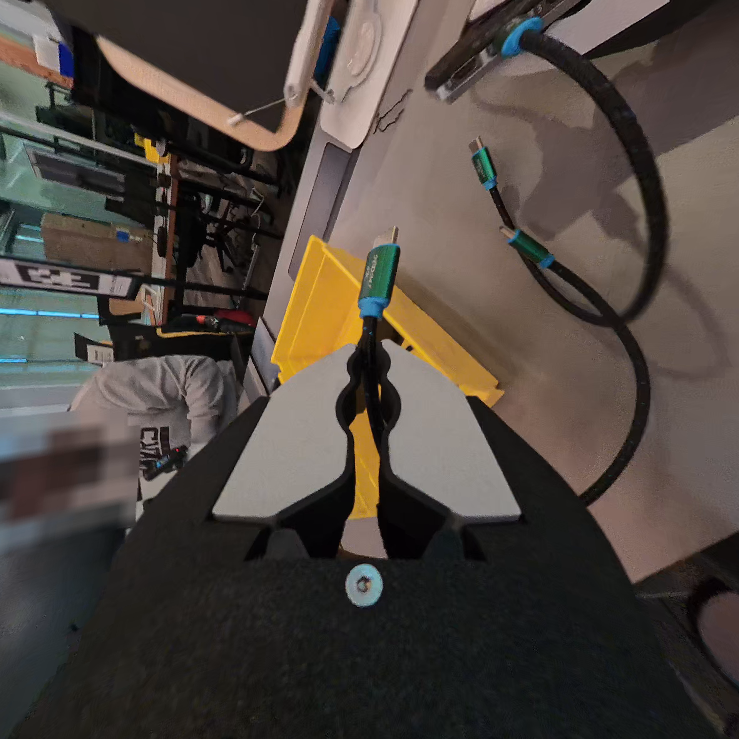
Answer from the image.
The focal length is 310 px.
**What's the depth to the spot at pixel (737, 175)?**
~7.7 inches

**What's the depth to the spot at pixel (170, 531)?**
~2.4 inches

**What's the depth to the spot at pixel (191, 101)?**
~15.2 inches

